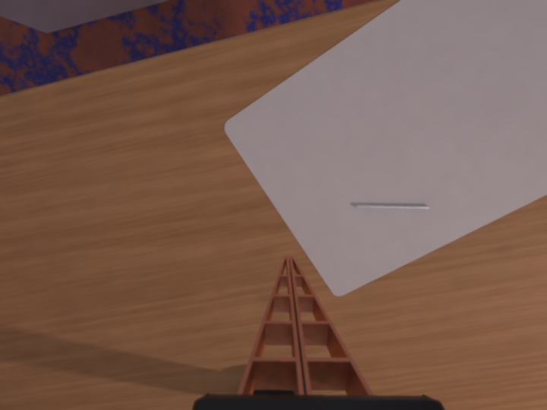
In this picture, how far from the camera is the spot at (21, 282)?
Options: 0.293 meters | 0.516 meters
0.293 meters
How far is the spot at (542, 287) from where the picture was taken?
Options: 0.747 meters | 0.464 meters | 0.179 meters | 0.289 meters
0.289 meters
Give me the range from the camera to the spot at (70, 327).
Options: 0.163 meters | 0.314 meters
0.314 meters
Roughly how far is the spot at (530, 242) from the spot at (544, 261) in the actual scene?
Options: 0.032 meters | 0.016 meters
0.032 meters
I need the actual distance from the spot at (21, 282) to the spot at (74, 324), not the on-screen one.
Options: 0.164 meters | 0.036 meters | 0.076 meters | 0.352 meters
0.076 meters
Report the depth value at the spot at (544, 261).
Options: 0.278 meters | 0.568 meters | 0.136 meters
0.278 meters
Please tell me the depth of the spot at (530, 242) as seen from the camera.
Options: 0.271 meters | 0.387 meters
0.271 meters
